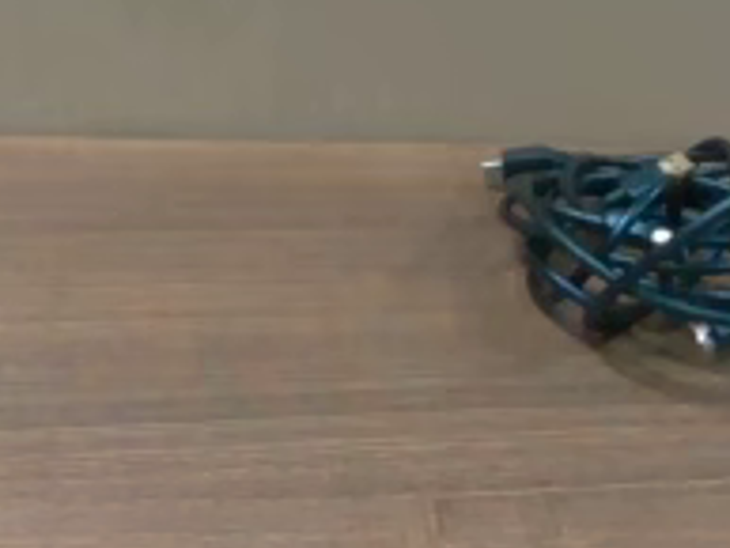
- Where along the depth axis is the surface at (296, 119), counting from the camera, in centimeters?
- Somewhere near 62.1 centimeters.
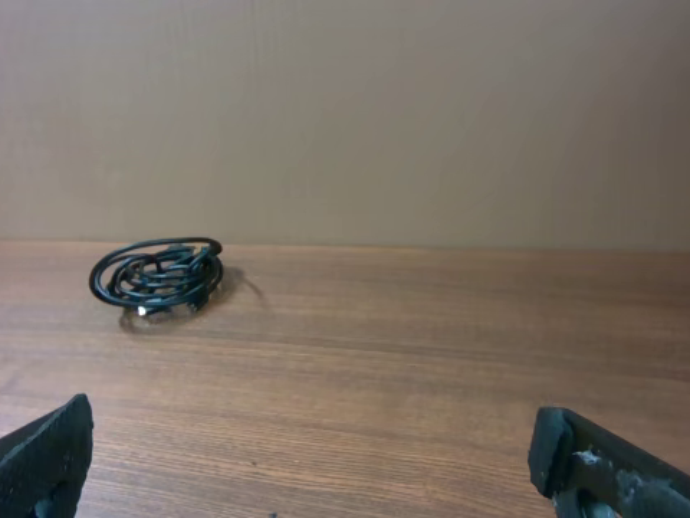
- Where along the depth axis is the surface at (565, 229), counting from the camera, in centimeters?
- Somewhere near 59.9 centimeters.
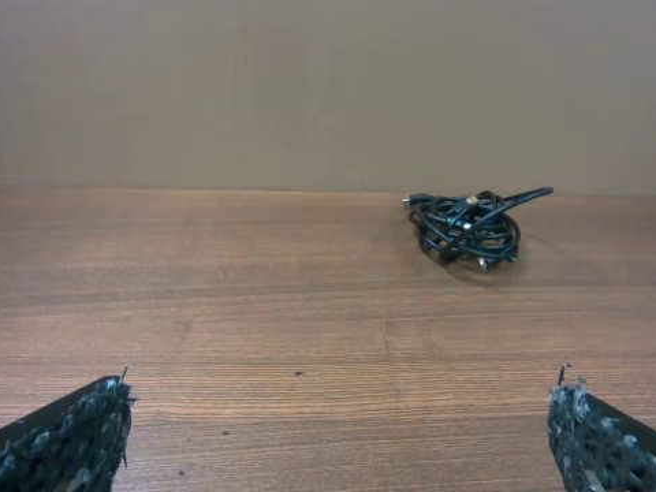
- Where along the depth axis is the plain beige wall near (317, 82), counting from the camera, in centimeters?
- Somewhere near 55.2 centimeters.
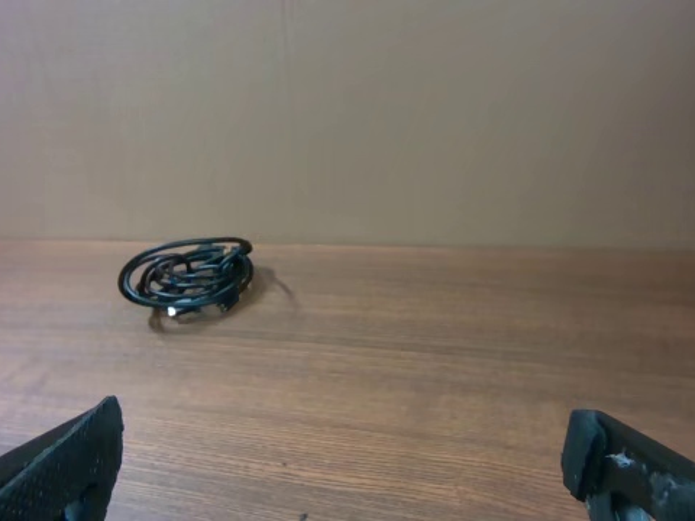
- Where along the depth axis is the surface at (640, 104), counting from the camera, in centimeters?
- Somewhere near 51.4 centimeters.
